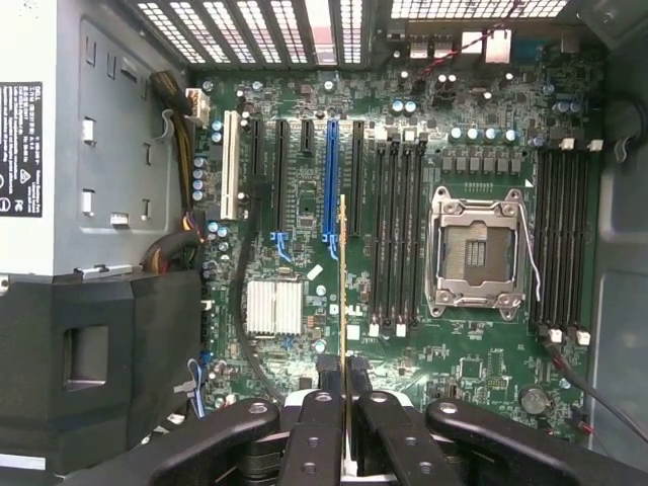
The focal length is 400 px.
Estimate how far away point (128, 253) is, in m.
0.255
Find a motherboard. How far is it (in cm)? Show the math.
Position in the image: (464, 167)
Edges: (209, 222), (593, 243)
Span in the image = √((593 − 209)² + (243 − 222)²) = 385 px
Physical span ≈ 30.3 cm
Distance from the camera = focal length × physical span ÷ span in the image = 400 × 30.3 ÷ 385 = 31.5 cm
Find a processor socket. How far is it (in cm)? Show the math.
Position in the image: (476, 253)
Edges: (473, 307), (478, 199)
Span in the image = √((478 − 473)² + (307 − 199)²) = 108 px
Physical span ≈ 8.4 cm
Distance from the camera = focal length × physical span ÷ span in the image = 400 × 8.4 ÷ 108 = 31.1 cm
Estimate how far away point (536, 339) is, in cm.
31.0
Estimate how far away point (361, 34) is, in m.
0.263
